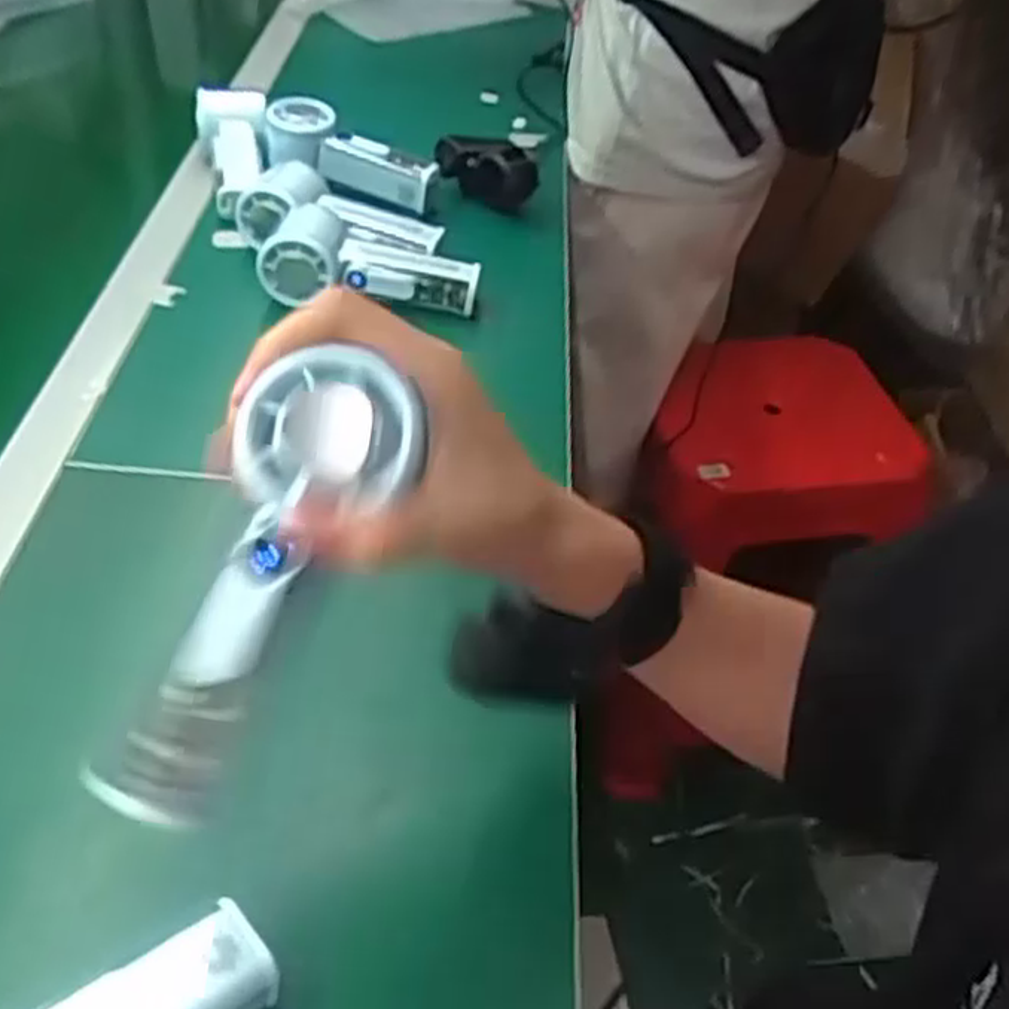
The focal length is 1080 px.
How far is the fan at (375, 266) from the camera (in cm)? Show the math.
Edge pixels: (256, 251), (480, 267)
Actual size: about 16.0 cm
Size in the image = sqrt((480 - 256)^2 + (267 - 251)^2) = 225 px
Depth = focal length * actual size / size in the image = 1080 * 16.0 / 225 = 76.8 cm
